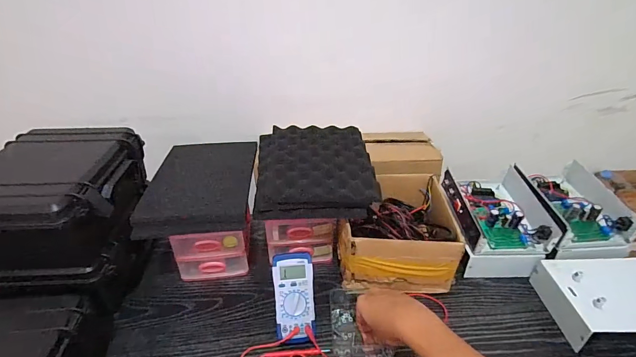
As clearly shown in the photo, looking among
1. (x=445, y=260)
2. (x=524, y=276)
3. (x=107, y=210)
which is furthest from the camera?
(x=524, y=276)

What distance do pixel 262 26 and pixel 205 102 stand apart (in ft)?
1.296

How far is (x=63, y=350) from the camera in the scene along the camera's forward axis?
1.475 ft

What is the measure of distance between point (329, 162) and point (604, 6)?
5.049ft

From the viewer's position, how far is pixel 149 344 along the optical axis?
0.545 m

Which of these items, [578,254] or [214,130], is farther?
[214,130]

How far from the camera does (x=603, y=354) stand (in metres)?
0.550

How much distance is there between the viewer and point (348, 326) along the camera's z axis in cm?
57.6

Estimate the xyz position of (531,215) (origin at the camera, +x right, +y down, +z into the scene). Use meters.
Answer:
(0.423, 0.073, 0.673)

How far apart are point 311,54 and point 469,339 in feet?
4.094

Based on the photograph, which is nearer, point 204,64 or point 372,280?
point 372,280

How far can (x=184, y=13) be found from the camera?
125.0cm

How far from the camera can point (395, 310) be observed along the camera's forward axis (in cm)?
45.9

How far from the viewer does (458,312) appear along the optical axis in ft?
1.970

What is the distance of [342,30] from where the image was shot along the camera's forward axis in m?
1.398

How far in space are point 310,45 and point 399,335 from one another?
1.284 m

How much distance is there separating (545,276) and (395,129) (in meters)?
0.896

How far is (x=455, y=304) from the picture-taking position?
2.012 feet

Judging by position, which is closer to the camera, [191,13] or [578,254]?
[578,254]

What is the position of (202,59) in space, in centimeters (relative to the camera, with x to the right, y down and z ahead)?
(-46.6, -48.0, 134.2)

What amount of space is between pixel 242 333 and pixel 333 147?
1.241ft

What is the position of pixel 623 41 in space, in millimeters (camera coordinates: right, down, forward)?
(1222, -552, 1354)

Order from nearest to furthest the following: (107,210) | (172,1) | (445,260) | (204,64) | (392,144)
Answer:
(107,210), (445,260), (392,144), (172,1), (204,64)
